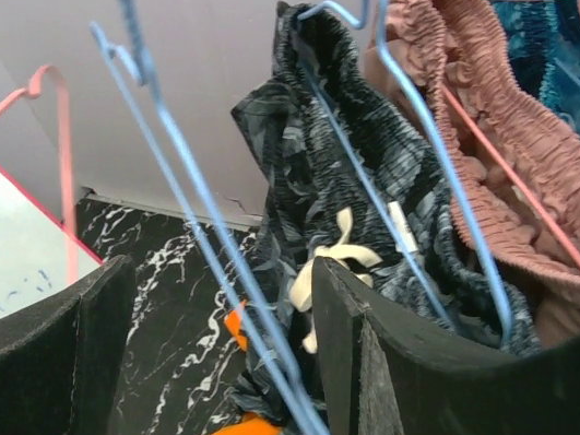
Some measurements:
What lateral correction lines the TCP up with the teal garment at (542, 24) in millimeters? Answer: right by 209 millimetres
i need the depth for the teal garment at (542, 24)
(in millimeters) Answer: approximately 312 millimetres
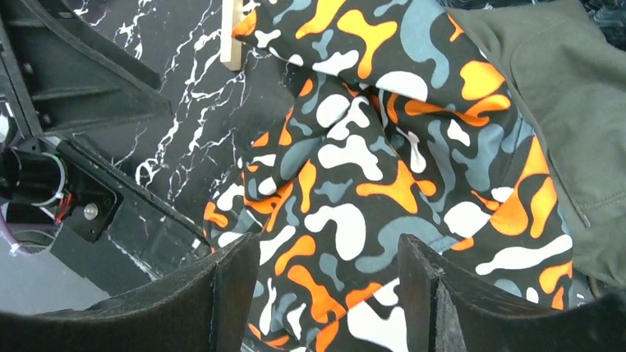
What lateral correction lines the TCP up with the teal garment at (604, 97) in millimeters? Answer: right by 189 millimetres
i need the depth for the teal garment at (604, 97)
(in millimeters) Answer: approximately 243 millimetres
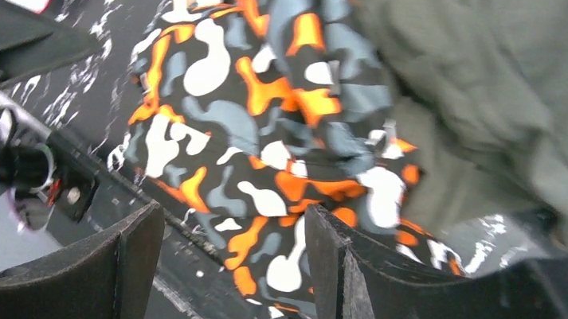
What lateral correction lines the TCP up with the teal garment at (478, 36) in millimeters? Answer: right by 143 millimetres
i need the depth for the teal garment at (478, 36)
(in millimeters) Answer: approximately 199 millimetres
